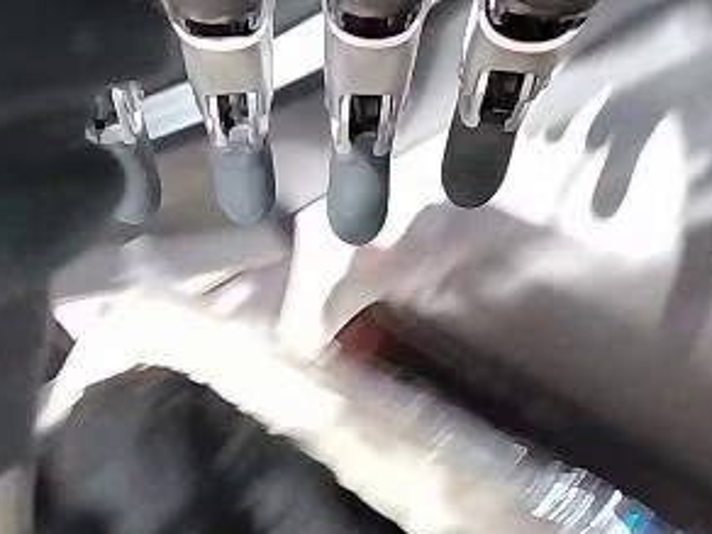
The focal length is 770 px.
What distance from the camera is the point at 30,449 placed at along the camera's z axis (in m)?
0.085

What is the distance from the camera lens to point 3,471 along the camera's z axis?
0.243 feet

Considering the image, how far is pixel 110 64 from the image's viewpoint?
0.066 metres

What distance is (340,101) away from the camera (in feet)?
0.554

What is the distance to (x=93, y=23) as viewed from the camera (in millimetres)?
63

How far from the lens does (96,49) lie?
64 mm

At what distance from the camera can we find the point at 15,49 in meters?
0.057
